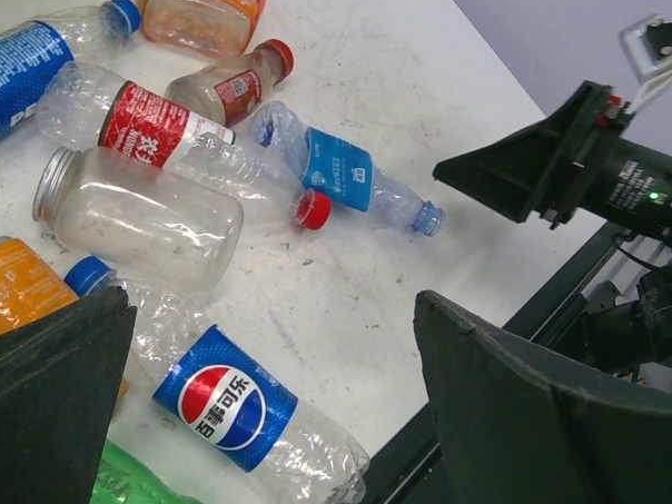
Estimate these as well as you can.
Since the Pepsi bottle at (x=304, y=458) won't move, the blue cap at (x=120, y=3) must go to the right in the image to meet it.
Toward the blue cap at (x=120, y=3), the Pepsi bottle at (x=304, y=458) must move in the image in this vertical direction: up.
